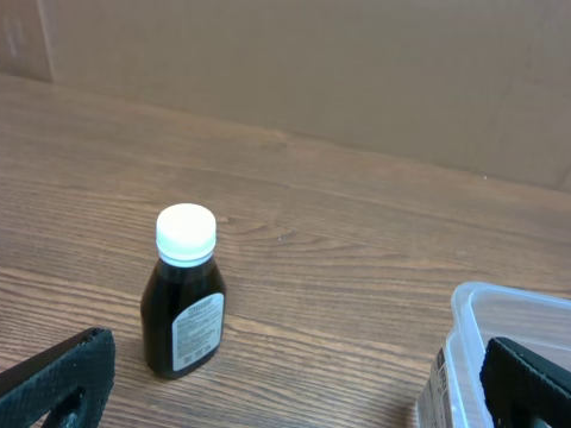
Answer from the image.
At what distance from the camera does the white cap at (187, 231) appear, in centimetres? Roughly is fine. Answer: ~19 centimetres
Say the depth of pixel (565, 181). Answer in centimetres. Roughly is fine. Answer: ~58 centimetres
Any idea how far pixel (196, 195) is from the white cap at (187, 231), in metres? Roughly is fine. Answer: ~0.23 metres
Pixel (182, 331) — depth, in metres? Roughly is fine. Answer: ~0.22 metres
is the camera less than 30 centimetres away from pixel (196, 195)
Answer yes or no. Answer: no
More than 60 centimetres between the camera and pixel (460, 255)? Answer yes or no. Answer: no
